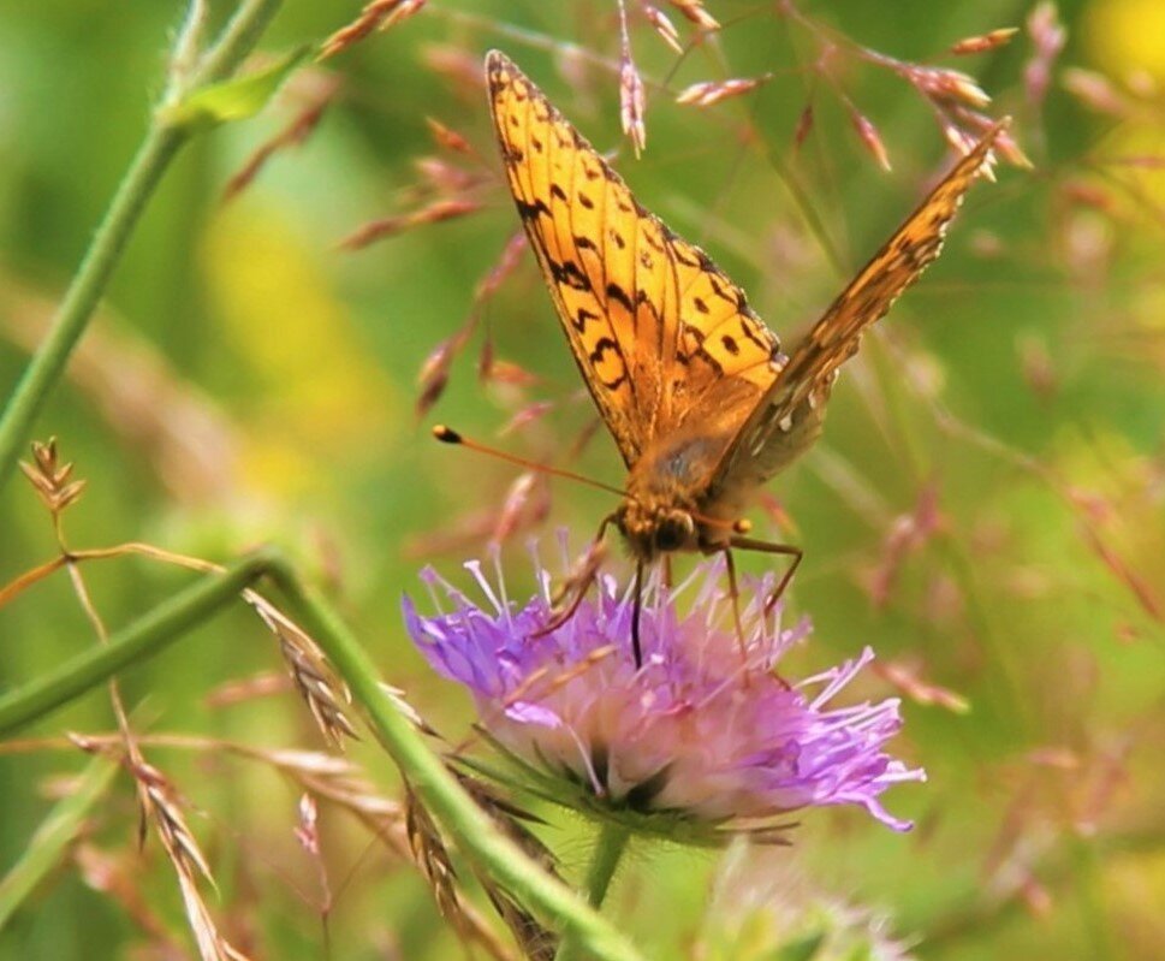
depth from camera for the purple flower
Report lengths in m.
0.174
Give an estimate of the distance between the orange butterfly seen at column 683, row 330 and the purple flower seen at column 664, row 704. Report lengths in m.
0.039
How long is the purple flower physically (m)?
0.031
